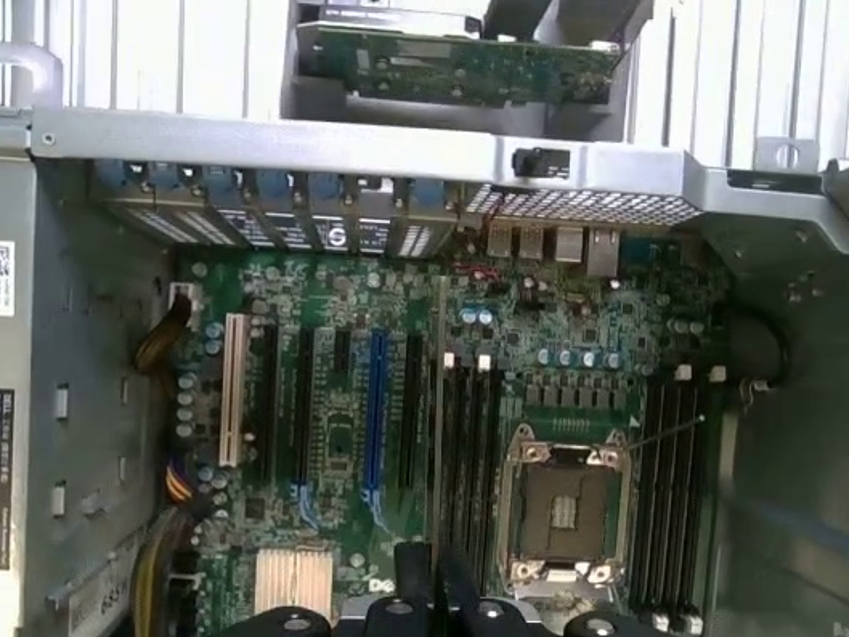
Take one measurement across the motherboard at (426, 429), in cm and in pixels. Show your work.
Real size ≈ 31.7 cm
Edges: (172, 433), (711, 426)
Size in pixels = √((711 − 172)² + (433 − 426)²) = 539 px
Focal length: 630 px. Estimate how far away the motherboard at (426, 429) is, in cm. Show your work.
Distance from the camera = focal length × real size / size in pixels = 630 × 31.7 / 539 = 37.1 cm
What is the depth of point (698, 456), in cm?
37.5
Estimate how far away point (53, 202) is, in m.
0.228
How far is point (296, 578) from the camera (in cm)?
36.8
